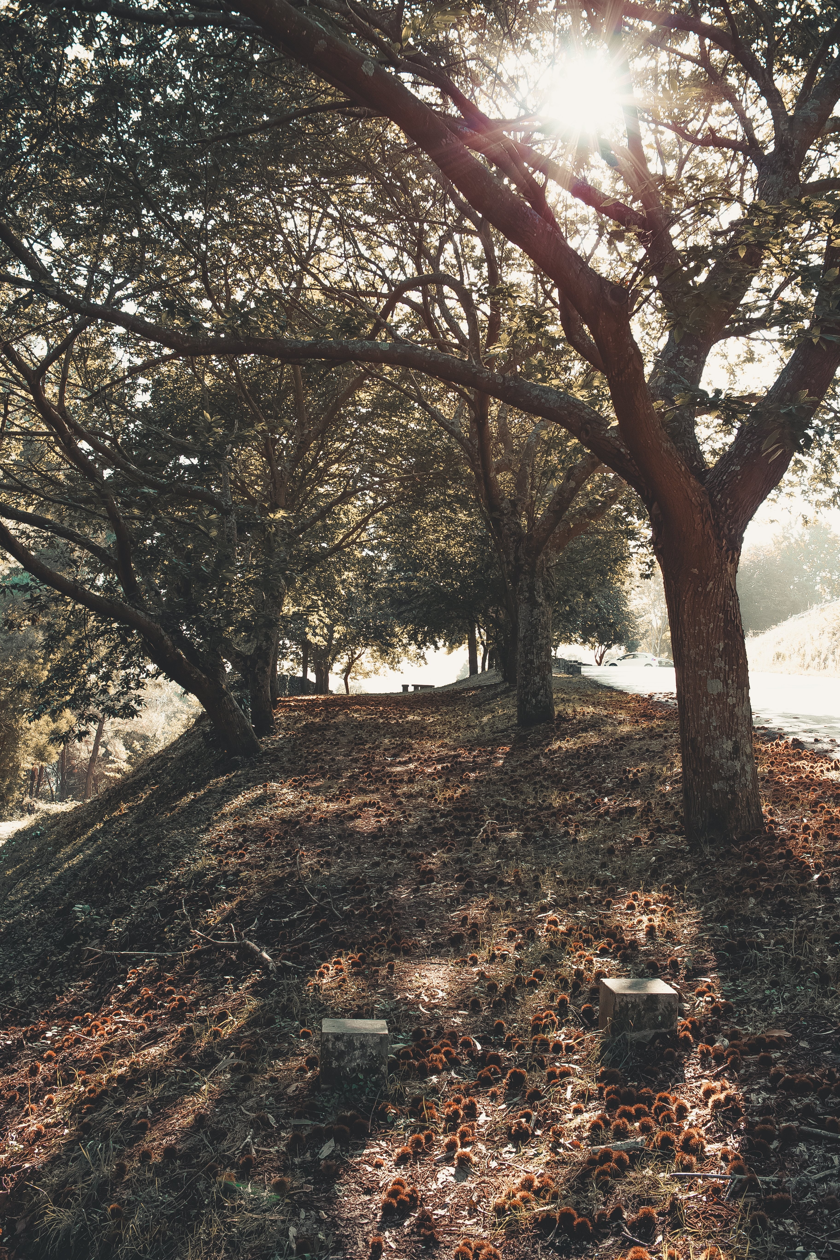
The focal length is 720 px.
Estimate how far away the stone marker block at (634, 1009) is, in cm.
347.5
